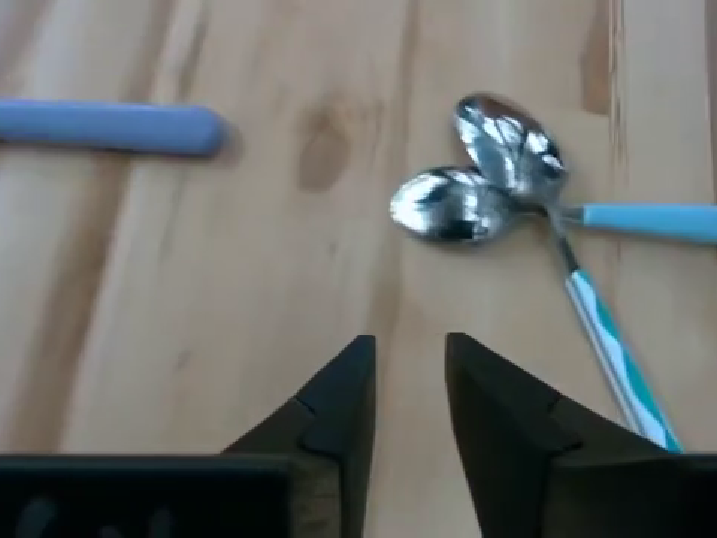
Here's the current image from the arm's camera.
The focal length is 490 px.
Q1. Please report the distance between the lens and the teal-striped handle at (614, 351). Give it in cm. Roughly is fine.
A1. About 16 centimetres from the camera.

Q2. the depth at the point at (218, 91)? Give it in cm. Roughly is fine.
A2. Maybe 18 centimetres.

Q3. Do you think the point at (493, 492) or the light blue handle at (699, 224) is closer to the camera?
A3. That would be the point at (493, 492).

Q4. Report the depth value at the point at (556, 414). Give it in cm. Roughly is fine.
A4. I'd say 7 centimetres.

